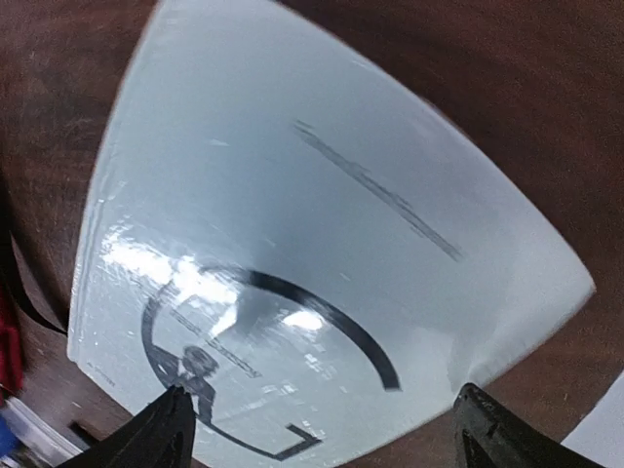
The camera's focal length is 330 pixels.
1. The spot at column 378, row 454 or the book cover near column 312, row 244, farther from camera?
The spot at column 378, row 454
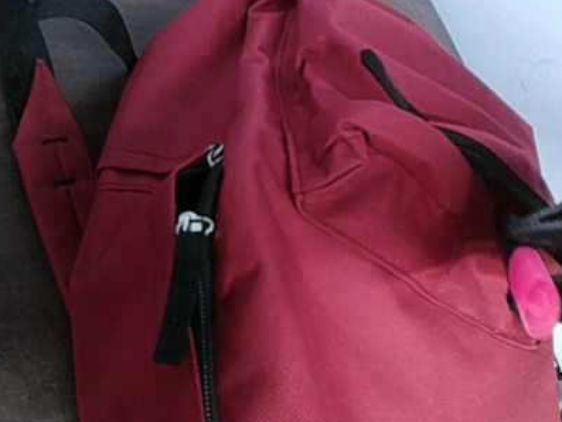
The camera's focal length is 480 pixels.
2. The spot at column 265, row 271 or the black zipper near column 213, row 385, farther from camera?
The spot at column 265, row 271
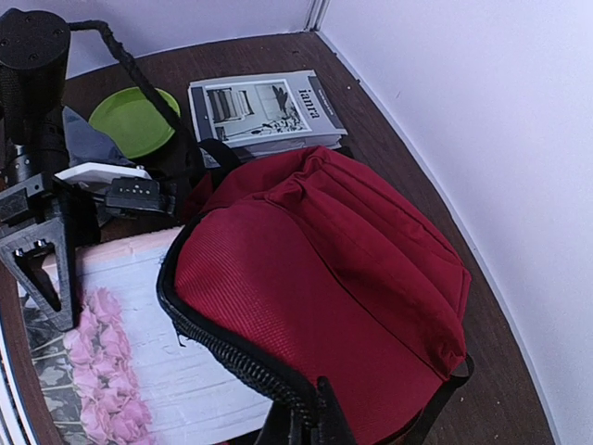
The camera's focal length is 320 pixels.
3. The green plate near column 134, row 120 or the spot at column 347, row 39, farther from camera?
The spot at column 347, row 39
